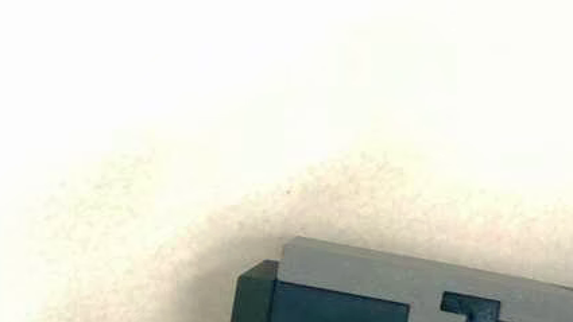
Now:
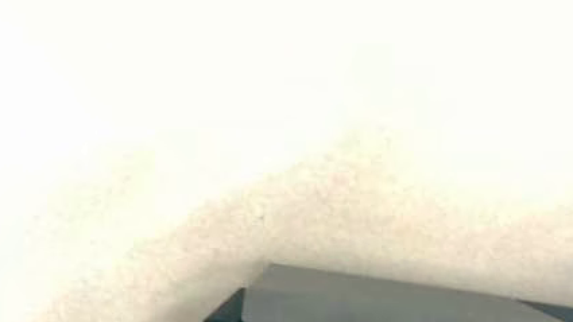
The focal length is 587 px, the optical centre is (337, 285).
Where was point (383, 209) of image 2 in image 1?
[410, 188]
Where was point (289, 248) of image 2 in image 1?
[314, 223]
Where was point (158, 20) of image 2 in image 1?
out of view
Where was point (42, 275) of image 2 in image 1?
[66, 241]
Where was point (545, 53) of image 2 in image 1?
out of view
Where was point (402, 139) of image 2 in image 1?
[431, 118]
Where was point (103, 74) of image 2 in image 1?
[136, 42]
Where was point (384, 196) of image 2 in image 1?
[412, 174]
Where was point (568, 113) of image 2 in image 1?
out of view
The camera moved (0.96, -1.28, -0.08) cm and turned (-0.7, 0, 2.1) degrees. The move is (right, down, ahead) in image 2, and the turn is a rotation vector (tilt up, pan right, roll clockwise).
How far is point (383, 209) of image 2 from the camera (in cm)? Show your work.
Same point in image 1: (410, 188)
Lens distortion: small
With the camera's turn undone = (410, 188) rotated by (0.7, 0, -2.1) degrees = (406, 178)
Parallax in y = 178 - 209 = -31 px
Pixels from centre = 178 - 285 = -107 px
Depth = (focal length * move down - pixels from centre * move ahead) / parallax = (587 * (-1.28) - (-107) * (-0.08)) / (-31) = (-751.36 - 8.56) / (-31) = -759.92 / (-31) = 24.5 cm
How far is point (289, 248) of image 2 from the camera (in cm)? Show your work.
Same point in image 1: (314, 223)
Lens distortion: small
With the camera's turn undone = (314, 223) rotated by (0.7, 0, -2.1) degrees = (312, 217)
Parallax in y = 217 - 248 = -31 px
Pixels from centre = 217 - 285 = -68 px
Depth = (focal length * move down - pixels from centre * move ahead) / parallax = (587 * (-1.28) - (-68) * (-0.08)) / (-31) = (-751.36 - 5.44) / (-31) = -756.8 / (-31) = 24.4 cm
